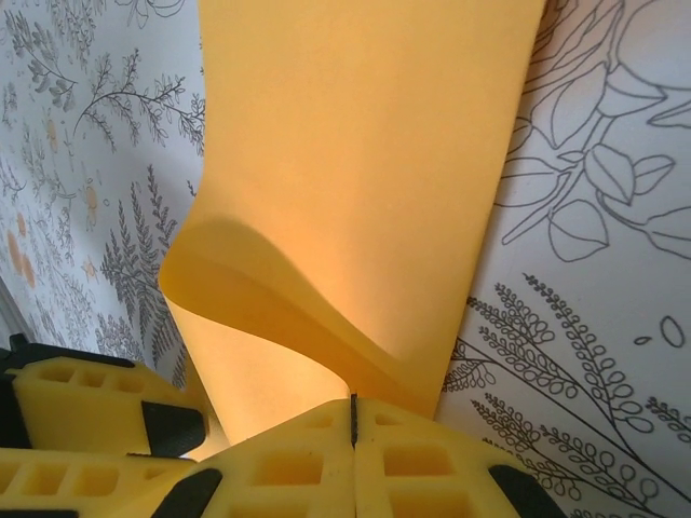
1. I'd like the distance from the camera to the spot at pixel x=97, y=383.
15.4 cm
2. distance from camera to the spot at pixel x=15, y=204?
32.2 cm
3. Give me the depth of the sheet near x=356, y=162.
8.5 cm
